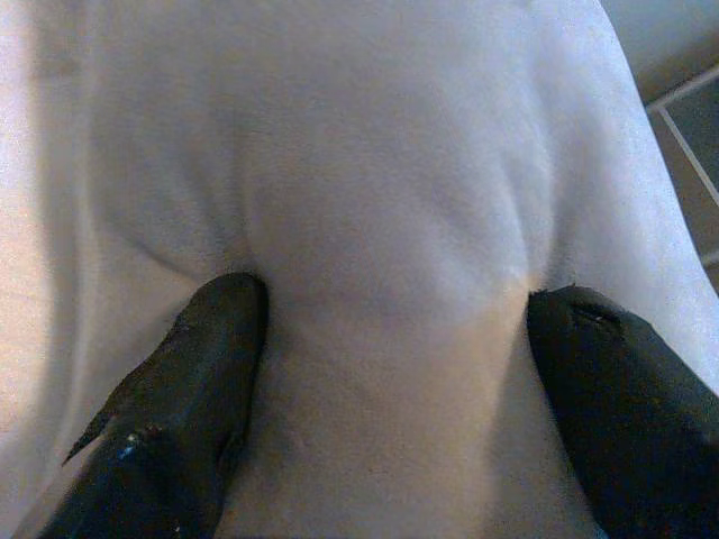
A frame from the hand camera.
camera depth of the surface at (x=340, y=370) - 8.5 centimetres
the surface at (x=112, y=304) to the surface at (x=388, y=62) straight line - 7.4 centimetres
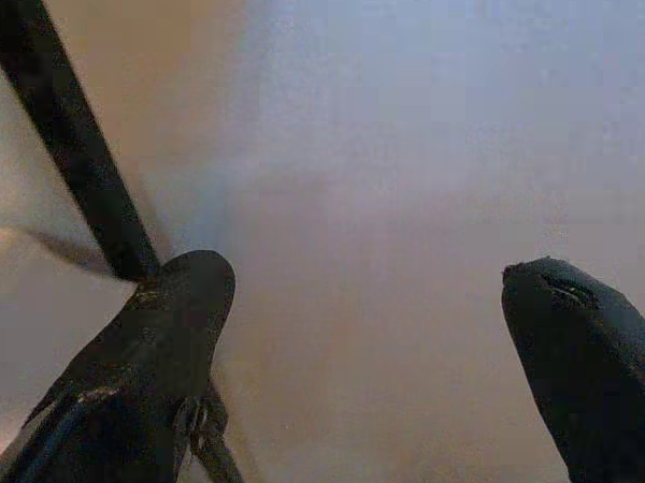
camera depth of the surface at (x=212, y=157) - 25.5 centimetres
the surface at (x=405, y=131) to the surface at (x=302, y=185) straight line - 6.9 centimetres
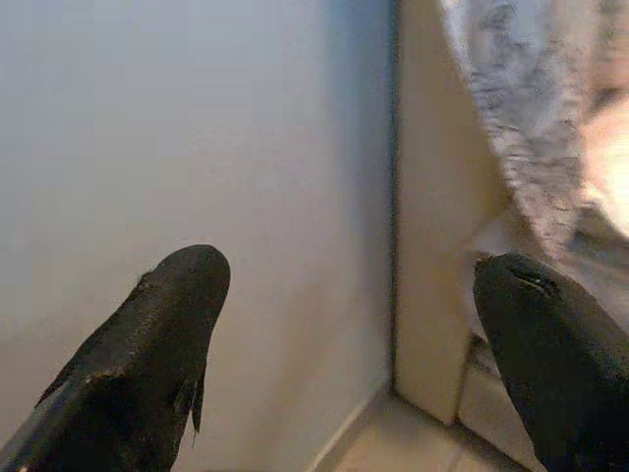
camera depth of the surface at (x=574, y=376) - 6.5 centimetres
the surface at (x=528, y=191) to the surface at (x=574, y=376) straight line - 35.9 centimetres
